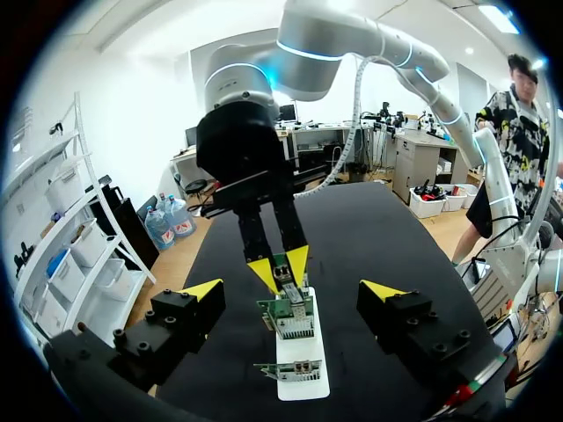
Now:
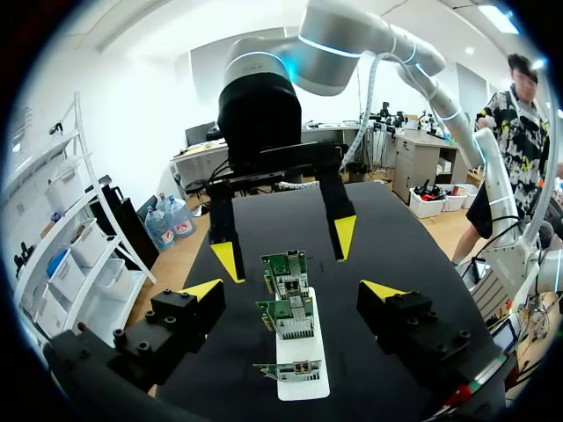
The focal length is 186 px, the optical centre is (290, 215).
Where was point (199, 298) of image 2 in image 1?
on the gripper
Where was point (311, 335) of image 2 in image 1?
[312, 335]
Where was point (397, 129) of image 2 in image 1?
[397, 129]
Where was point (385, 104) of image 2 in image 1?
[385, 104]
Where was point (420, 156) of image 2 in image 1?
[420, 156]
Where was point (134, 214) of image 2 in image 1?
[134, 214]
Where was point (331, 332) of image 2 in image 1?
[331, 332]
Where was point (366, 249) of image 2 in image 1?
[366, 249]
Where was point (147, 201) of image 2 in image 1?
[147, 201]
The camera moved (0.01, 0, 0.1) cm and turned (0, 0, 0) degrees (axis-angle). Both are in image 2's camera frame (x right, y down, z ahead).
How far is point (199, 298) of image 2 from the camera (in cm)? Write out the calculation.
Same point in image 1: it moves with the camera, so can't triangulate
Estimated depth ~ 7.8 cm
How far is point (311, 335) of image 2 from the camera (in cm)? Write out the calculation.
Same point in image 1: (312, 335)
Lens distortion: too large to triangulate
Estimated depth ~ 26.1 cm
